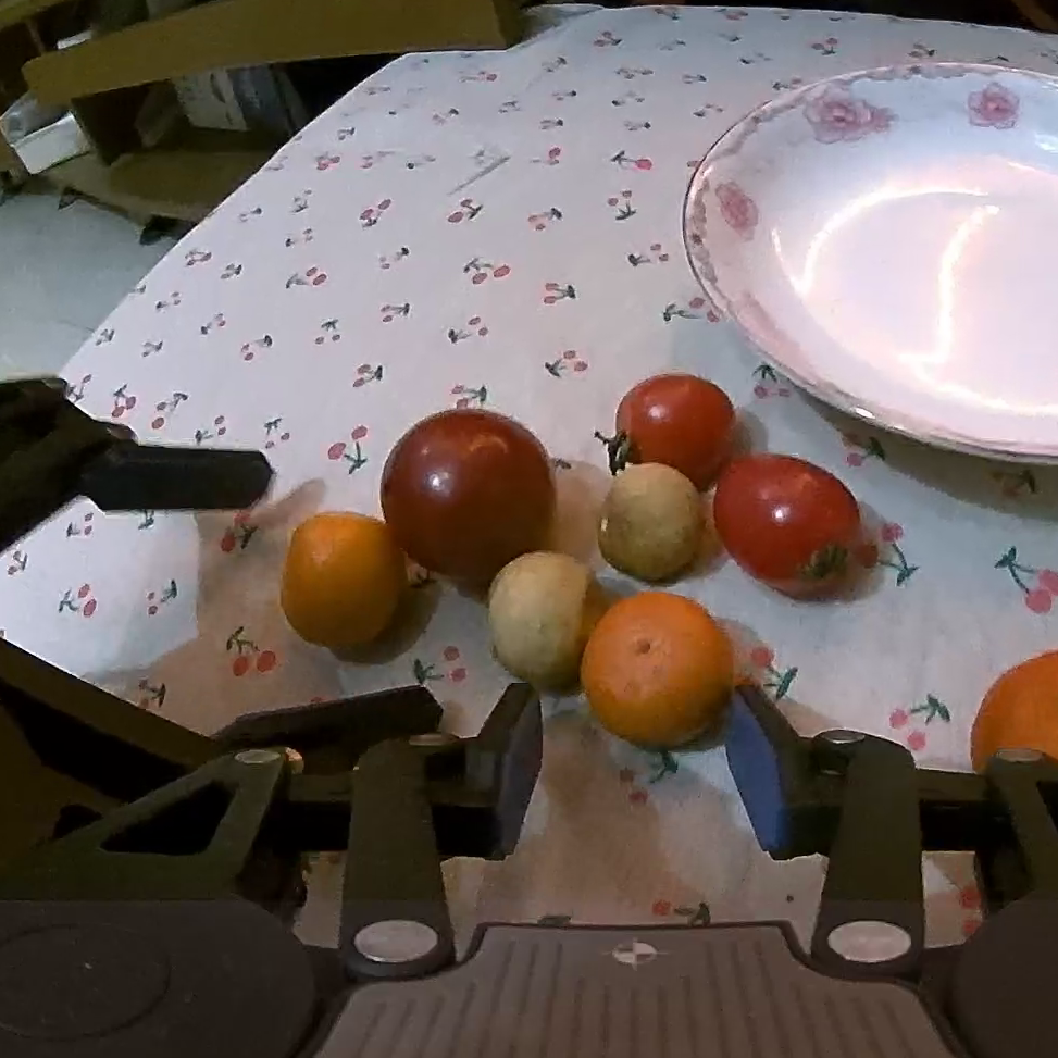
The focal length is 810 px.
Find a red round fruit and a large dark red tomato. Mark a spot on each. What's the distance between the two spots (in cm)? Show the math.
Red round fruit: pixel (677, 418), depth: about 19.1 cm
Large dark red tomato: pixel (467, 486), depth: about 17.3 cm
Offset in the image plane: about 5.0 cm
Depth offset = 19.1 - 17.3 = 1.8 cm
Straight-line distance = sqrt(offset in the image plane^2 + depth offset^2) = sqrt(5.0^2 + 1.8^2) = 5.3 cm
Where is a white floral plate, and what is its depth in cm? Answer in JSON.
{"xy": [992, 261], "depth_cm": 22.0}
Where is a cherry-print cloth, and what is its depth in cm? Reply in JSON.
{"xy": [472, 232], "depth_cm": 28.3}
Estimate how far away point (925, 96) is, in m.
0.247
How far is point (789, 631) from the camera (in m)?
0.177
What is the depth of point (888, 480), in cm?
19.4
